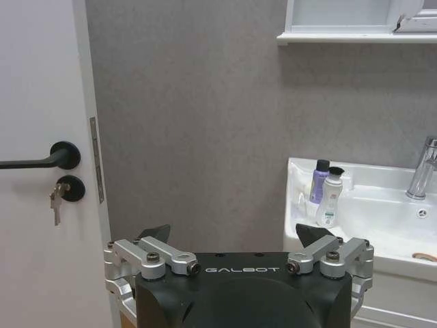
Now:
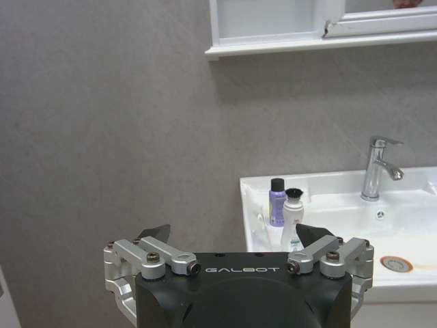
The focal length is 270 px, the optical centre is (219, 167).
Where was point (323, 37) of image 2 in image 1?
[394, 31]
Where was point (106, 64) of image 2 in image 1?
[188, 40]
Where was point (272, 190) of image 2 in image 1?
[317, 169]
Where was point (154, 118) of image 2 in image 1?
[221, 92]
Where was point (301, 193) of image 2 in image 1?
[343, 171]
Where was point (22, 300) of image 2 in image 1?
hidden
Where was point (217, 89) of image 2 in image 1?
[282, 72]
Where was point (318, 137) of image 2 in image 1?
[372, 130]
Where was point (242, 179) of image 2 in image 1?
[290, 159]
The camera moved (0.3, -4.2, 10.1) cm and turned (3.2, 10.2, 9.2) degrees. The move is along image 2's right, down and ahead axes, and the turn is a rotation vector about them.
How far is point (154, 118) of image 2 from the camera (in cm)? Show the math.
Same point in image 1: (221, 92)
Lens distortion: small
With the camera's turn undone = (221, 92) rotated by (-3.2, -10.2, -9.2) degrees = (162, 111)
Disparity in x = 162 − 154 = 8 px, too small to triangulate
Depth ≈ 84.1 cm
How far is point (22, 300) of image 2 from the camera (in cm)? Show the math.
Same point in image 1: hidden, so can't triangulate
Depth ≈ 107.0 cm
